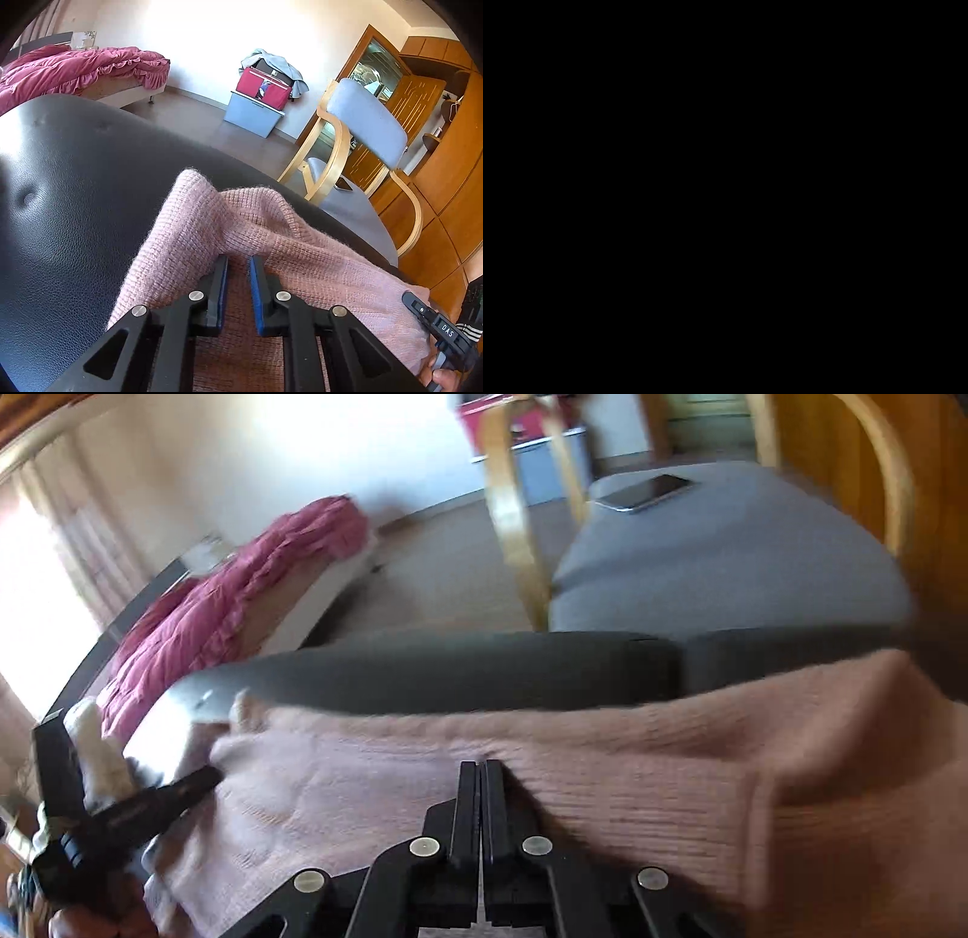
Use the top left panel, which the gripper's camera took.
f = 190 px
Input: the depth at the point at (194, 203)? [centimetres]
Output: The depth is 11.3 cm.
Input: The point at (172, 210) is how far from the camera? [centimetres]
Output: Maybe 10.8 cm.
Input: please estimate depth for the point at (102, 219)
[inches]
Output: The camera is 4.3 in from the point at (102, 219).
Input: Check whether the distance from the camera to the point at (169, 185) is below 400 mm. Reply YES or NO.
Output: YES.
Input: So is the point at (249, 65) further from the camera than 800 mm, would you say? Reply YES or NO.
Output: YES.
